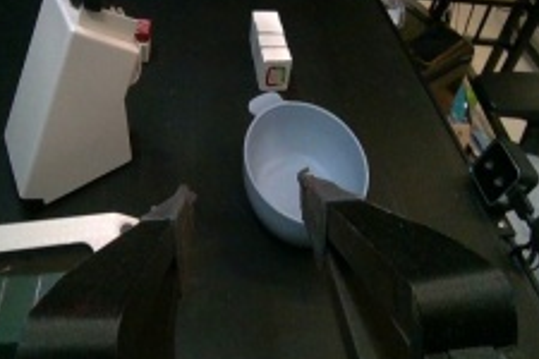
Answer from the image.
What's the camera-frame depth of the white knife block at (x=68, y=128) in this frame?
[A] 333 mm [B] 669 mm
A
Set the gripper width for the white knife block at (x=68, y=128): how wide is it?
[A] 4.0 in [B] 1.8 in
A
